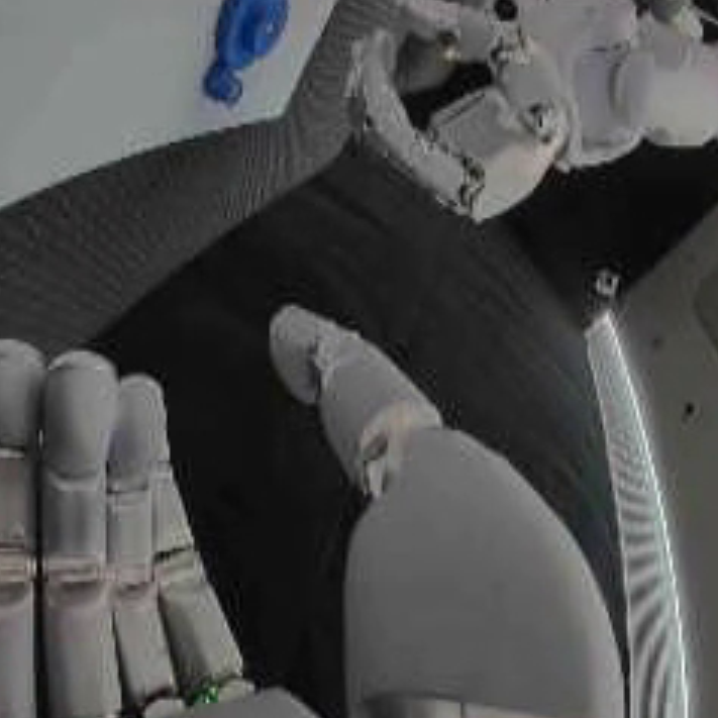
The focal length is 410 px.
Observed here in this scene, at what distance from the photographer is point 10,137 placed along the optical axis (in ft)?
0.39

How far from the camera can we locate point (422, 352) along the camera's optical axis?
1328 mm

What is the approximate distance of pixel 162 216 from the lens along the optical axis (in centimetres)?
30.9

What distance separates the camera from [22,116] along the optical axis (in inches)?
4.73

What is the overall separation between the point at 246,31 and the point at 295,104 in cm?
22.2

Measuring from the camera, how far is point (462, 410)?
127.8cm

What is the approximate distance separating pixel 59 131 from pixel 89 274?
12.2 cm

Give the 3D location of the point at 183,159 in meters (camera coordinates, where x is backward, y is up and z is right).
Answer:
(-0.288, 0.130, -0.128)

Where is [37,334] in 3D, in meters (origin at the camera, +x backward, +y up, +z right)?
(-0.218, 0.023, -0.212)

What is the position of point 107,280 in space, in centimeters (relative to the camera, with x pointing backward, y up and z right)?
(-27.6, 5.7, -19.1)

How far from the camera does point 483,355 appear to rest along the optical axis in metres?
1.55

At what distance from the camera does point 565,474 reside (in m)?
1.48

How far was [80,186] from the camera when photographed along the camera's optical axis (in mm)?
190

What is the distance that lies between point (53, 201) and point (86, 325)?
0.417ft

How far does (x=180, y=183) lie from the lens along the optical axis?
0.31 metres

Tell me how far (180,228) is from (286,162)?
233 millimetres
